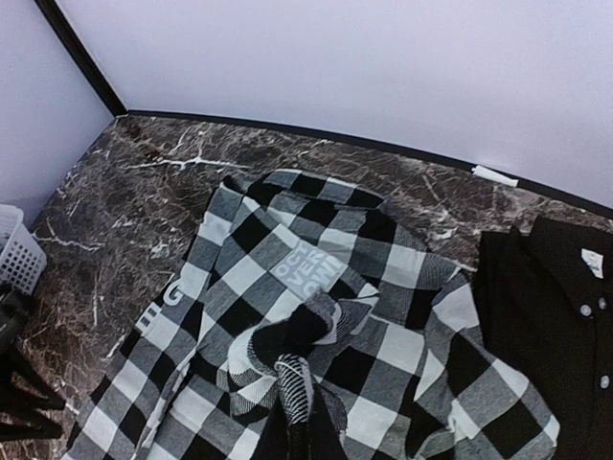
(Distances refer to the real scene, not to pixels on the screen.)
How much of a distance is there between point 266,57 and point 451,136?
275 mm

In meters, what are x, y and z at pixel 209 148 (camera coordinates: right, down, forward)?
(-0.144, -0.135, 0.510)

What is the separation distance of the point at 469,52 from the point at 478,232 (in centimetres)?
20.0

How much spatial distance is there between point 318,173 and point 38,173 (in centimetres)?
63.5

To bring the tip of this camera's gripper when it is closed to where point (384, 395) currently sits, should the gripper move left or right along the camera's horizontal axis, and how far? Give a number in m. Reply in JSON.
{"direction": "right", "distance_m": 0.078}

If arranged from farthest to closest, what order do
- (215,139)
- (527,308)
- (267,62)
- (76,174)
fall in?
(76,174)
(215,139)
(267,62)
(527,308)

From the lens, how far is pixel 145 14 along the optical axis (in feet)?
1.376

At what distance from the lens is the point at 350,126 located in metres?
0.463

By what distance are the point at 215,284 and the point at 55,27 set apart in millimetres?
671

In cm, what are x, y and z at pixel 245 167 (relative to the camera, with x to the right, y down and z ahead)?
(-7.6, -9.2, 46.4)

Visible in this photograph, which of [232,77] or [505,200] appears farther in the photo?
[232,77]

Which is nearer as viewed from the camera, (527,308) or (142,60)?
(527,308)

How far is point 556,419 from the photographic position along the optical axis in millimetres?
179

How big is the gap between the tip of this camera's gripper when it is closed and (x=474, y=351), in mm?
186

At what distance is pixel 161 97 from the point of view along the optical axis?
61.3cm

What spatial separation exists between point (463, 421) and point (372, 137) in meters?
0.386

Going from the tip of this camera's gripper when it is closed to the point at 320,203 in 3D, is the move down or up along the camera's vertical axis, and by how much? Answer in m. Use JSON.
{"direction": "up", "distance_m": 0.084}

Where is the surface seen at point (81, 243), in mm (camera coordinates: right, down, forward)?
(-363, 22, 469)

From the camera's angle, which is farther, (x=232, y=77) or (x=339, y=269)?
(x=232, y=77)

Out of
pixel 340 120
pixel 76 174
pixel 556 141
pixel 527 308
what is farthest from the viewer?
pixel 76 174

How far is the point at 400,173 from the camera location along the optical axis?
398 mm

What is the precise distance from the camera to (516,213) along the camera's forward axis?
331 mm

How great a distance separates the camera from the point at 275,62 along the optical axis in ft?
1.373

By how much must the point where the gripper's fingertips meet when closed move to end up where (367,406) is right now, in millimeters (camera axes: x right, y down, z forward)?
(62, 107, 169)

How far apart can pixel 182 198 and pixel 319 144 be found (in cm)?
21.4

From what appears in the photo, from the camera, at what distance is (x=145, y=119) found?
621 millimetres

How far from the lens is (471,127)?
0.361 metres
